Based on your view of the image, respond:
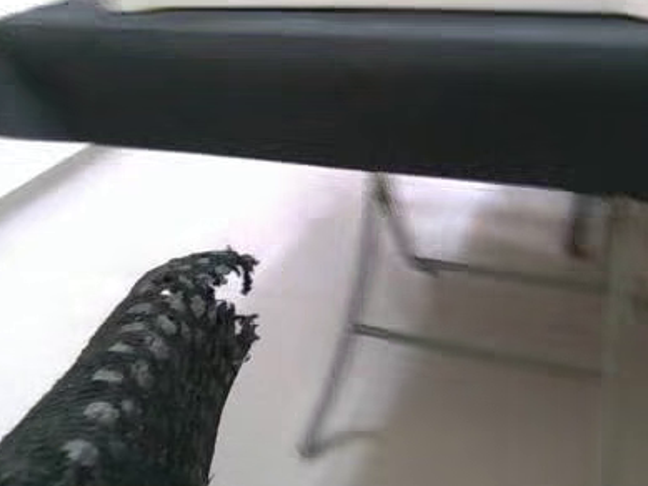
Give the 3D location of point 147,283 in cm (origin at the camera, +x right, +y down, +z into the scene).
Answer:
(-2.2, 0.5, 8.7)

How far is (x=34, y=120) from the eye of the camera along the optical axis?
28.47 inches

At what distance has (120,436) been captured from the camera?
0.215 ft

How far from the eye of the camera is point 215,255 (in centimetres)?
9.7

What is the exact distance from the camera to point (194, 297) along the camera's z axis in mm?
86

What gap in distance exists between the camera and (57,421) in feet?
0.215

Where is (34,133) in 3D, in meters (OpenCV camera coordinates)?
(-0.299, -0.113, 0.727)

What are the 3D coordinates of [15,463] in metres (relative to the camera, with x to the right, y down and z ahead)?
(-0.027, 0.020, 0.063)

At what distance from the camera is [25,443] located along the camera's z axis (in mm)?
64

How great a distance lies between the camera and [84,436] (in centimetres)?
6.4

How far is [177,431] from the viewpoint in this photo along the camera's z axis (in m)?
0.075

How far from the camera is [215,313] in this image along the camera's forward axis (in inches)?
3.54
